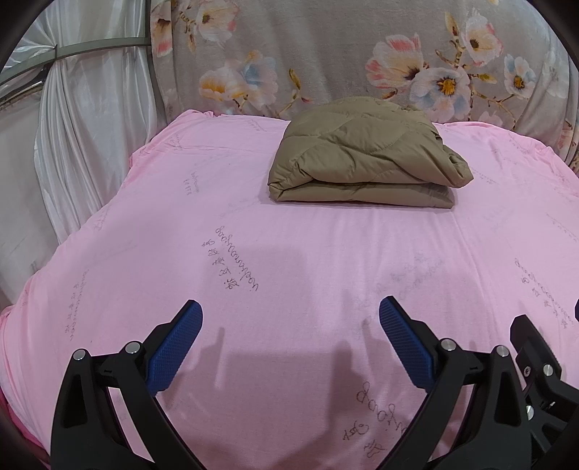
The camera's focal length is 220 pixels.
* **deeper object, point (216,126) vs point (472,218):** point (216,126)
* **camera-nearest of point (295,404) and point (459,201):** point (295,404)
* **viewer distance to point (477,245) (cm):** 17.9
* **point (457,169) range from camera (cm):** 20.2
* **depth reading for point (197,309) (cm):** 10.7
